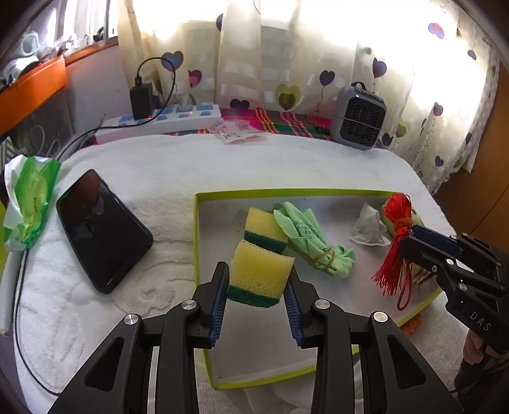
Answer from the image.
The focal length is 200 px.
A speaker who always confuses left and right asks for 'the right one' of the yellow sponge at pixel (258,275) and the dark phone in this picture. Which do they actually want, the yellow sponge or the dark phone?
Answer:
the dark phone
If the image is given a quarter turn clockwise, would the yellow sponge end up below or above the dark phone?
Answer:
below
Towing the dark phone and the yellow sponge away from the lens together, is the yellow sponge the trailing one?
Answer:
yes
